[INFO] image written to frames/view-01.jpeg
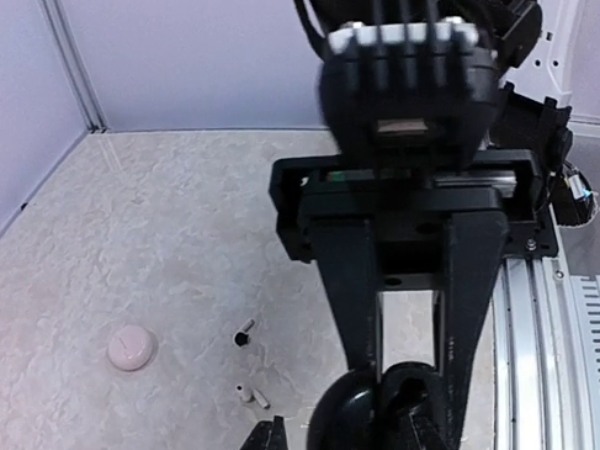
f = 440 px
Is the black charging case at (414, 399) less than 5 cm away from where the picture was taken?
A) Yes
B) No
B) No
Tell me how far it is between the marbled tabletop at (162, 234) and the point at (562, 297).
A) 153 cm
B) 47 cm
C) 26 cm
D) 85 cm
B) 47 cm
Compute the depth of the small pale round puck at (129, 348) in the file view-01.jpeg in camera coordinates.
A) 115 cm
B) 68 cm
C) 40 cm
C) 40 cm
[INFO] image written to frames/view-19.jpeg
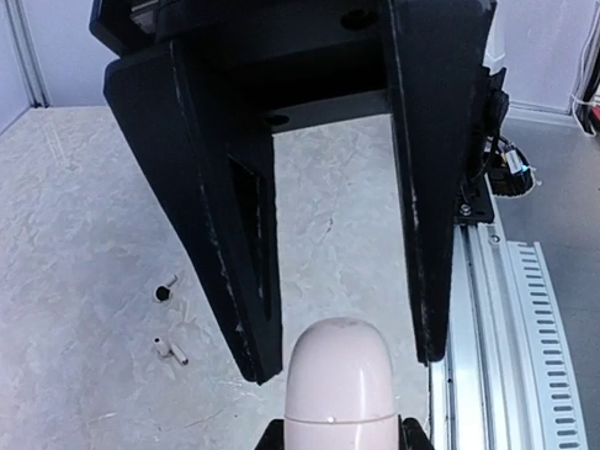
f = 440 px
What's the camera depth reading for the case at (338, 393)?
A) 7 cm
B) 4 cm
A) 7 cm
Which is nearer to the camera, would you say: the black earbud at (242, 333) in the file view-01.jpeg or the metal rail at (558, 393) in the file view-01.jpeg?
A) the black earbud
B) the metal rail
B) the metal rail
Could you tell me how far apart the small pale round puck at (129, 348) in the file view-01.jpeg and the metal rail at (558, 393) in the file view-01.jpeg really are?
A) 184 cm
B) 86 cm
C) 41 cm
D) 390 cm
C) 41 cm
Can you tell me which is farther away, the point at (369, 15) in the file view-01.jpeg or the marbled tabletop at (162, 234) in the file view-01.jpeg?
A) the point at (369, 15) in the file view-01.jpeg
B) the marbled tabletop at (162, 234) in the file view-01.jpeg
B) the marbled tabletop at (162, 234) in the file view-01.jpeg
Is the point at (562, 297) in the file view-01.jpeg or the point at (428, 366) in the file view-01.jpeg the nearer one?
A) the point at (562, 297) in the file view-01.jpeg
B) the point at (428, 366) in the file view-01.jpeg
B) the point at (428, 366) in the file view-01.jpeg
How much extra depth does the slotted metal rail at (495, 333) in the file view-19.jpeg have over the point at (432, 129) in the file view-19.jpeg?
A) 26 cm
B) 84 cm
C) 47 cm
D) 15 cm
A) 26 cm
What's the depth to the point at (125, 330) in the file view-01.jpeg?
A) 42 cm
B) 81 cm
A) 42 cm
